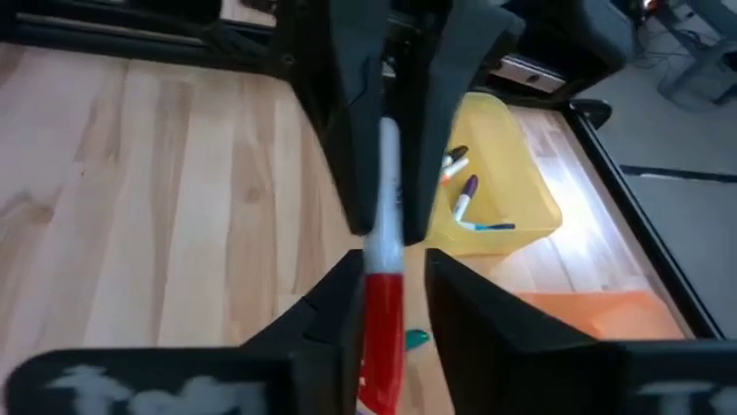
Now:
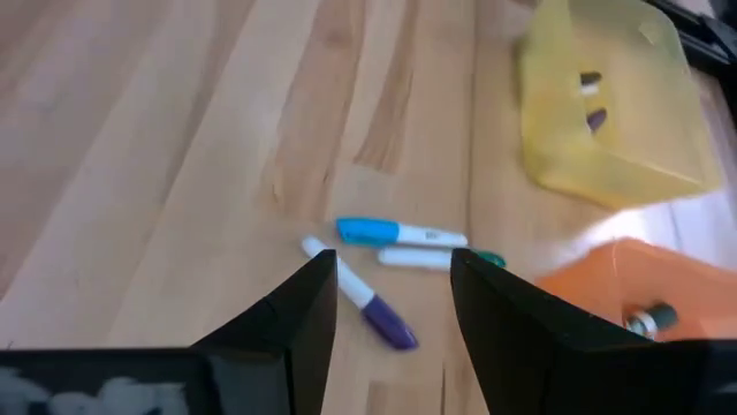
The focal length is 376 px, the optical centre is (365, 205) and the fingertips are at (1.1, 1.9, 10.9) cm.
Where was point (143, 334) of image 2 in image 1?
out of view
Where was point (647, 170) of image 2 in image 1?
[508, 233]
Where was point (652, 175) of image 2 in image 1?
[512, 234]
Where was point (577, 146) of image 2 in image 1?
[452, 231]
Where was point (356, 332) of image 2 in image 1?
out of view
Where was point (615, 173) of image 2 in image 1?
[485, 239]
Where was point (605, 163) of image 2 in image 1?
[476, 237]
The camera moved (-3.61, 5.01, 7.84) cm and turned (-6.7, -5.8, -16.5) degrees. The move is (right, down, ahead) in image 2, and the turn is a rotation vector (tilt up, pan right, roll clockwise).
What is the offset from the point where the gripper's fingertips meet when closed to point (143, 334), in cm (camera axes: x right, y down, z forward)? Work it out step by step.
Same point in image 1: out of view, so can't triangulate
Estimated depth ~ 17.7 cm
Right of the camera ~ -10.6 cm
Down from the camera ~ 6.1 cm
Offset = (right, down, depth) - fingertips = (-10.6, 6.1, 17.7) - (1.1, 1.9, 10.9) = (-11.7, 4.2, 6.8) cm
Would closing now pinch that exact spot? no
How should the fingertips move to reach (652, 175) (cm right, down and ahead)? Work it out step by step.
Same point in image 1: (512, 234)
Lens distortion: small
Without the rotation = (512, 234) rotated by (6.7, 5.8, 16.5) degrees = (547, 238)
Disparity in x = 547 - 652 = -105 px
Pixels from centre = 547 - 365 = 182 px
Depth = (focal length * move right - pixels from centre * move ahead) / disparity = (376 * (-3.61) - 182 * 7.84) / (-105) = (-1357.36 - 1426.88) / (-105) = -2784.24 / (-105) = 26.5 cm
Right of the camera ~ 20.5 cm
Down from the camera ~ -2.2 cm
Offset = (right, down, depth) - fingertips = (20.5, -2.2, 26.5) - (1.1, 1.9, 10.9) = (19.4, -4.1, 15.6) cm
Would closing now pinch that exact spot? no
